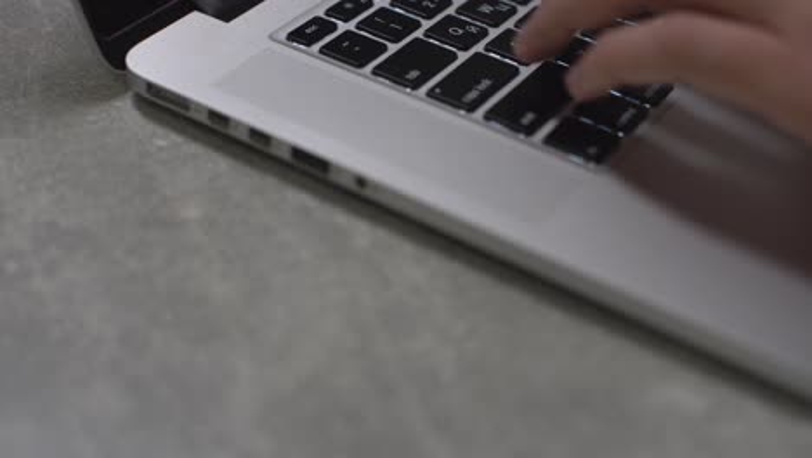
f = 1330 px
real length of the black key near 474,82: 2.6 cm
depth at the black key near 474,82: 39.7 cm
